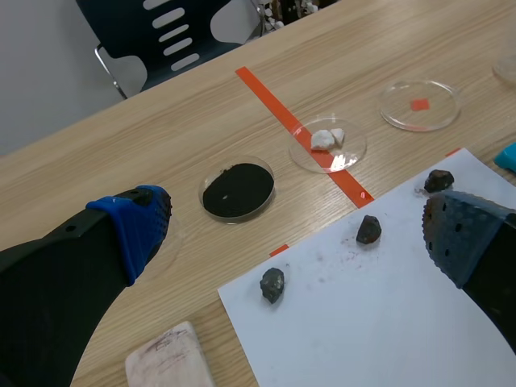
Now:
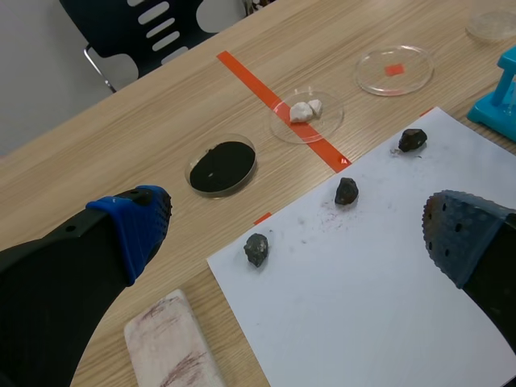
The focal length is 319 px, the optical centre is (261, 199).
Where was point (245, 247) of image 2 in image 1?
[261, 282]
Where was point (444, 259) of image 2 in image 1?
on the gripper
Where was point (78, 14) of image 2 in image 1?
[93, 13]
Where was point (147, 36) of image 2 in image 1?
[160, 40]
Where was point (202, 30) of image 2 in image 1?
[215, 39]
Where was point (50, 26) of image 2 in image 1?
[62, 22]
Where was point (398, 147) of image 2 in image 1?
[424, 187]
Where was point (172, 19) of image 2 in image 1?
[186, 26]
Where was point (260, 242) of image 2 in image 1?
[278, 278]
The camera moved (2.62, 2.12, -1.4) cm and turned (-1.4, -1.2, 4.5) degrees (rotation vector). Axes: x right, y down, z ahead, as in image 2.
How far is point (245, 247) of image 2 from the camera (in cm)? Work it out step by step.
Match in image 1: (261, 282)
Lens distortion: small
Corrected for the turn = (261, 282) rotated by (1.4, 1.2, -4.5) degrees = (274, 273)
Disparity in x = 274 - 245 = 29 px
Pixels from centre = 274 - 261 = 13 px
Depth = (focal length * move right - pixels from centre * move ahead) / disparity = (319 * 2.62 - 13 * (-1.4)) / 29 = (835.78 - (-18.2)) / 29 = 853.98 / 29 = 29.4 cm
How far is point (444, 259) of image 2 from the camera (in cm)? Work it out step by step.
Match in image 1: it moves with the camera, so can't triangulate
Estimated depth ~ 9.8 cm
